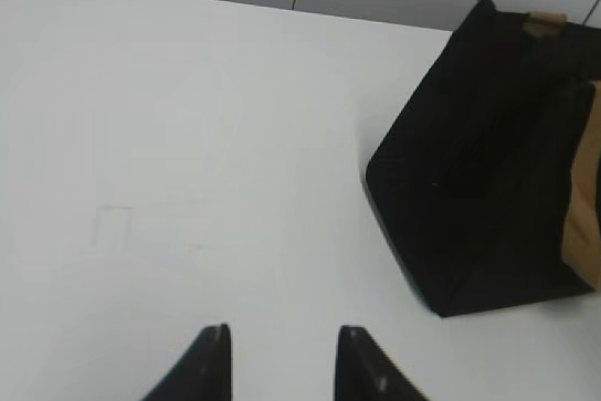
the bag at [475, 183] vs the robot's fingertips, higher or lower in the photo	higher
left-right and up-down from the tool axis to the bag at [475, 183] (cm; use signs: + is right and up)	+13.8, -3.8
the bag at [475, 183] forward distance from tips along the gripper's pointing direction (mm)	271
